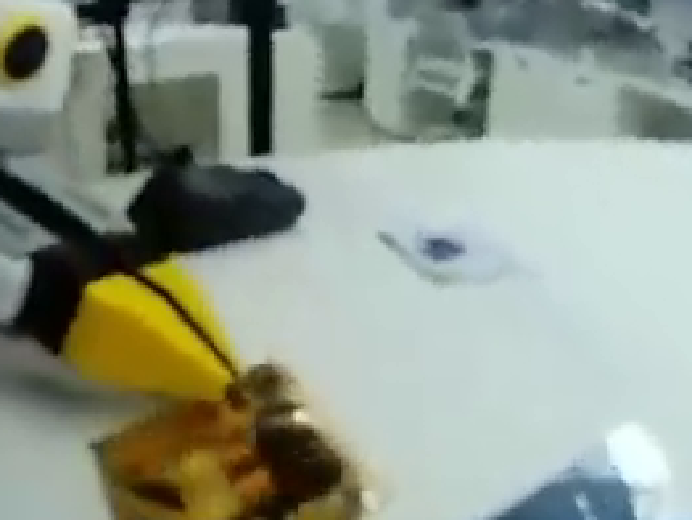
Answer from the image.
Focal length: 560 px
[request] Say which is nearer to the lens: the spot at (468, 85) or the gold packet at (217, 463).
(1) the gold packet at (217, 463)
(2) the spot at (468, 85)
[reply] 1
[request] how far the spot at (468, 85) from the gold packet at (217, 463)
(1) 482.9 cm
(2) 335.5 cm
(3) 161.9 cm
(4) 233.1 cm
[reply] 2
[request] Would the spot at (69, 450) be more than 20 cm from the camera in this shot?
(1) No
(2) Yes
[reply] 1
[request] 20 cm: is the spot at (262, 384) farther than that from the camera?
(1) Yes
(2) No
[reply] 2
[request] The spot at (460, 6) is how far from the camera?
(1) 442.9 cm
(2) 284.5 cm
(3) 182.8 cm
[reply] 1
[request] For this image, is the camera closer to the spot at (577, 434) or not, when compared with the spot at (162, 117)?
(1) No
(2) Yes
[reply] 2
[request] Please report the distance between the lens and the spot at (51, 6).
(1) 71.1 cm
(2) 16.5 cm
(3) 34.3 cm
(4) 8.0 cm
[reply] 2
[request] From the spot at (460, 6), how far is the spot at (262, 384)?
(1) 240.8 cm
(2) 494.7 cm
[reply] 2
